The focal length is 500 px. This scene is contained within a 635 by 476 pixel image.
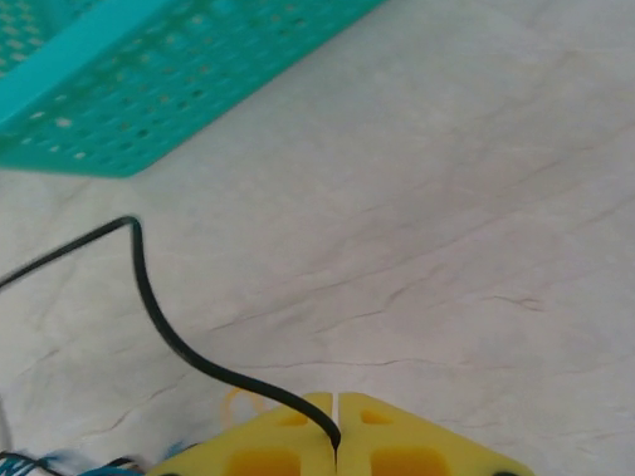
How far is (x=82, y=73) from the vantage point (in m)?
0.142

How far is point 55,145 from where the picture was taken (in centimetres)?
19.3

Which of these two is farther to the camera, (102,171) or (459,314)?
(102,171)

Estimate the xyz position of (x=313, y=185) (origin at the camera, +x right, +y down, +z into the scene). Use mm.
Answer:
(-2, -24, 223)

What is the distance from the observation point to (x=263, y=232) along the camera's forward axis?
0.226 metres

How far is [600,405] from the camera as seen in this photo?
0.167 metres

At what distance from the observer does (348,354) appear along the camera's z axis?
0.658 feet

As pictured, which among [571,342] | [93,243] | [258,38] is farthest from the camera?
[93,243]

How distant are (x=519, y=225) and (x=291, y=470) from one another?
14.9cm

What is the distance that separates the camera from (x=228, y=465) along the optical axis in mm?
69

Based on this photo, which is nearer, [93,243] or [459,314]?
[459,314]

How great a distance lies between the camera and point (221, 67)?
0.204m

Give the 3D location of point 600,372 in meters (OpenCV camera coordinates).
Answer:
(0.099, 0.047, 0.170)

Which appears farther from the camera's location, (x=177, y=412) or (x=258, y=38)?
(x=177, y=412)

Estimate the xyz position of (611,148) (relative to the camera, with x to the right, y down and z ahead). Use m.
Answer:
(0.113, -0.034, 0.185)

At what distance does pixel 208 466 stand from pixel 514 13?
0.217 metres

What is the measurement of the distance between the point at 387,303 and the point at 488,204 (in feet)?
0.186

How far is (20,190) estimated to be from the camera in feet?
0.934

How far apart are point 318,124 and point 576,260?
4.86 inches

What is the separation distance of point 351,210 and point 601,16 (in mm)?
130

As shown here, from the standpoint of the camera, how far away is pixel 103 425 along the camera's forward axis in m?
0.231

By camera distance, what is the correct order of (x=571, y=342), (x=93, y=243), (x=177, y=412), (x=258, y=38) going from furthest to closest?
(x=93, y=243) > (x=177, y=412) > (x=258, y=38) > (x=571, y=342)

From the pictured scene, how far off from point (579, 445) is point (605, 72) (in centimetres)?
14.2
